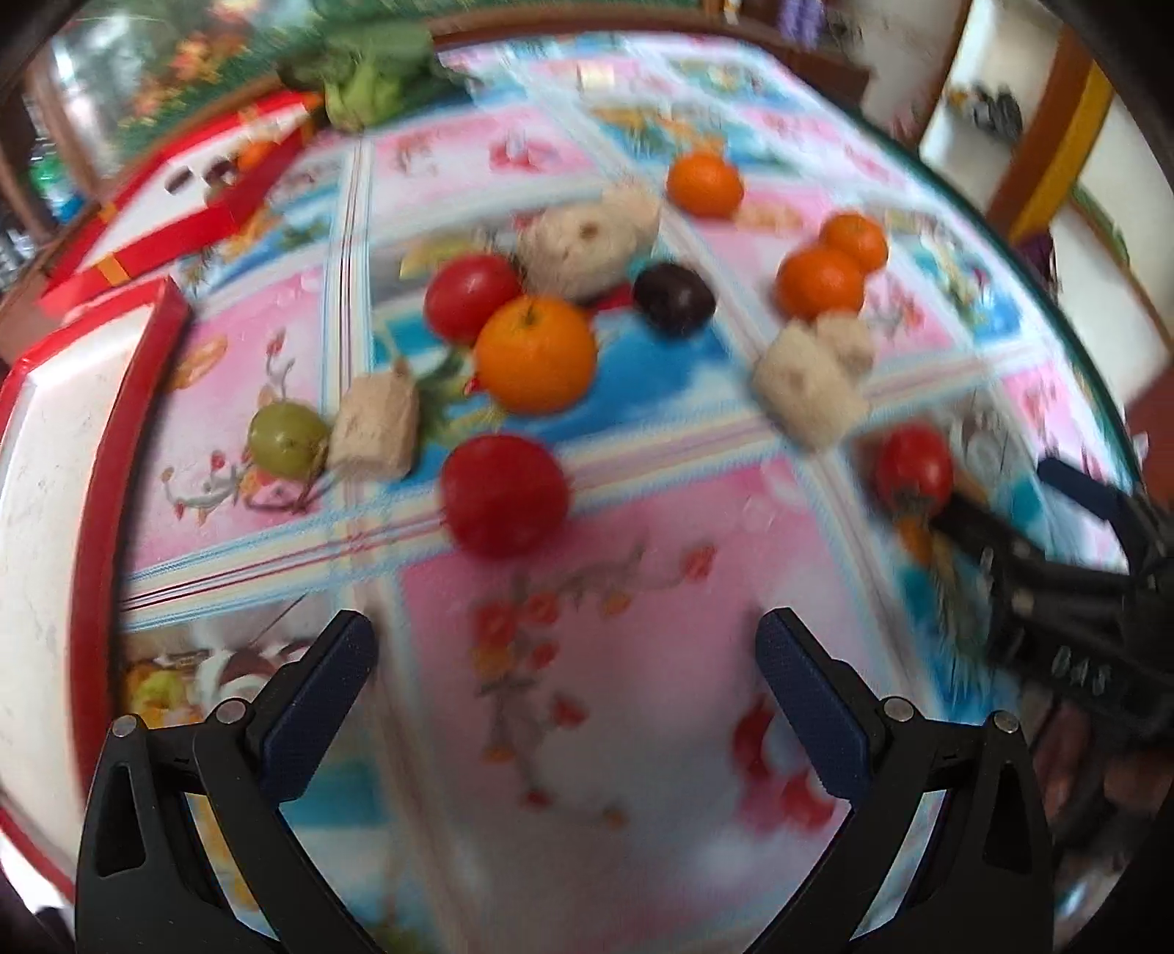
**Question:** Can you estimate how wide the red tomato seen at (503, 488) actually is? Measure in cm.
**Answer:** 3.1

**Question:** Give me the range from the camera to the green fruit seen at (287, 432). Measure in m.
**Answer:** 0.114

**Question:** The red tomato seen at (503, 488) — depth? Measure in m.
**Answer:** 0.101

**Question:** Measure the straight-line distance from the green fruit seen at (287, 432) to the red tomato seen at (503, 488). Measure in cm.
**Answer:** 7.0

